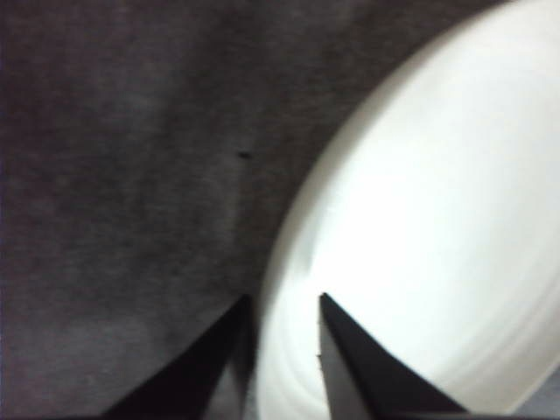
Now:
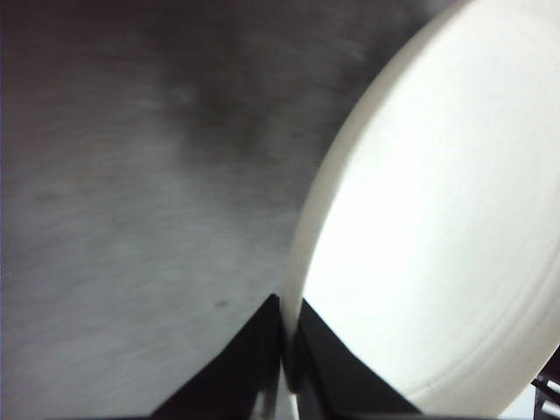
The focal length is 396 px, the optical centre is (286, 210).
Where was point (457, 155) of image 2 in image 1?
out of view
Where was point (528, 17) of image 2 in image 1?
out of view
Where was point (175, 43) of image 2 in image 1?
out of view
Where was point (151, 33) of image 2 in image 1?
out of view
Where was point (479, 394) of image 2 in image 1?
out of view
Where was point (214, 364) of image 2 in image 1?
on the gripper
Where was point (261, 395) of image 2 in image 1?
on the gripper
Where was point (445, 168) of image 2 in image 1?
out of view
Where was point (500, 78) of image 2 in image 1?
out of view
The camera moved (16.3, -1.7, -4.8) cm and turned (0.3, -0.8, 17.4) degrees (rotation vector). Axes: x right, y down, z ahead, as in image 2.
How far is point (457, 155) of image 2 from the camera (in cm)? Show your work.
In image 1: out of view, so can't triangulate
Depth ≈ 14.0 cm
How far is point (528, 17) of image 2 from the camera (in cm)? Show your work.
In image 1: out of view, so can't triangulate
Depth ≈ 12.2 cm
